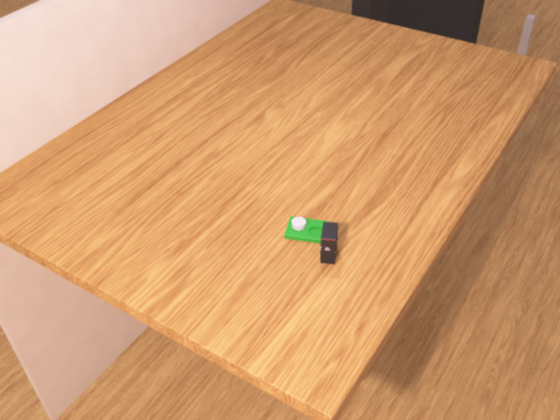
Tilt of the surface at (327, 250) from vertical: 0 degrees
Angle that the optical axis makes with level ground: 41 degrees
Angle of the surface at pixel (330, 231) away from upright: 90 degrees
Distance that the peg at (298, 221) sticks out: 0.4 inches
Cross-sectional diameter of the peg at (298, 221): 1.0 inches
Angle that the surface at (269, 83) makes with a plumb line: 90 degrees
